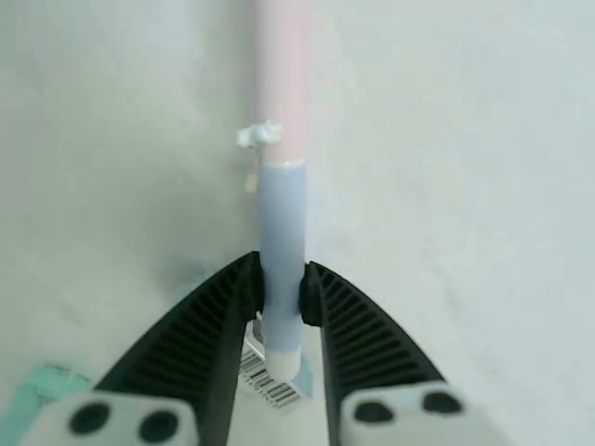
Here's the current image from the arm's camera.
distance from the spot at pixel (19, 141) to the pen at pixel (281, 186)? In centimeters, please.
roughly 8cm

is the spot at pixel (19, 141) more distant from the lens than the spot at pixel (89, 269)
no

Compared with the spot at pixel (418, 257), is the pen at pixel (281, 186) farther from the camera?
no

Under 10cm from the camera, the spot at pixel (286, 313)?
no

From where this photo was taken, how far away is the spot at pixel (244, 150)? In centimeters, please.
roughly 13cm

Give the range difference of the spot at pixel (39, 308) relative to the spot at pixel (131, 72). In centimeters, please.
roughly 4cm

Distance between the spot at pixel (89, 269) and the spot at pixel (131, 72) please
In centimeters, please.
roughly 7cm

